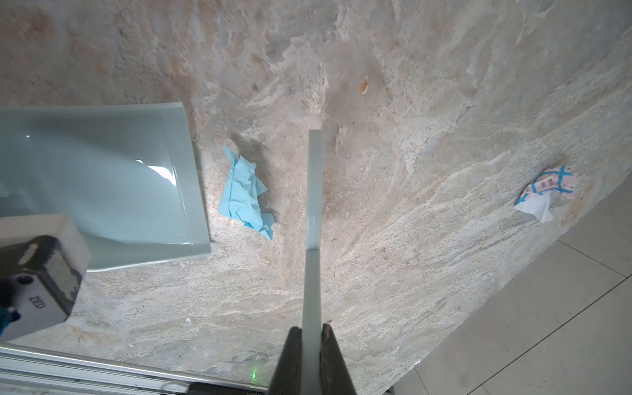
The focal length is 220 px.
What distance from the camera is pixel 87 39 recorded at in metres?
0.147

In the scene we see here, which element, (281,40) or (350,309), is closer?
(281,40)

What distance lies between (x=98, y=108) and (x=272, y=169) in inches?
5.22

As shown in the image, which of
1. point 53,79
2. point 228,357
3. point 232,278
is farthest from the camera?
point 228,357

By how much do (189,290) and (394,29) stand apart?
30.1 cm

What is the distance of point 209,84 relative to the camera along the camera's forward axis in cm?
16.7

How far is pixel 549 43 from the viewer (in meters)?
0.185

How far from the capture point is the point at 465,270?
0.299 metres

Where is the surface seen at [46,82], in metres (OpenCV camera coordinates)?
(-0.178, -0.086, 0.154)

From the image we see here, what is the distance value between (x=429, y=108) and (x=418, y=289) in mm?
218

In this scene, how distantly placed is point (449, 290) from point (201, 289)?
330 millimetres

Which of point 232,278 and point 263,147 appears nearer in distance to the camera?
point 263,147

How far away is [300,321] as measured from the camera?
0.983 ft

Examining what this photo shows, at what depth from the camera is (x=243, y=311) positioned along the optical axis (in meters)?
0.277

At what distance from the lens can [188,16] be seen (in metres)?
0.148

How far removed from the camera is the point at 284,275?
259mm

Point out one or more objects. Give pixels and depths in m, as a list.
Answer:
- pink-and-white scrap [547, 189]: 0.235 m

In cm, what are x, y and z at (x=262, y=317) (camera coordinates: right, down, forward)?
(-5.4, 12.5, 28.6)
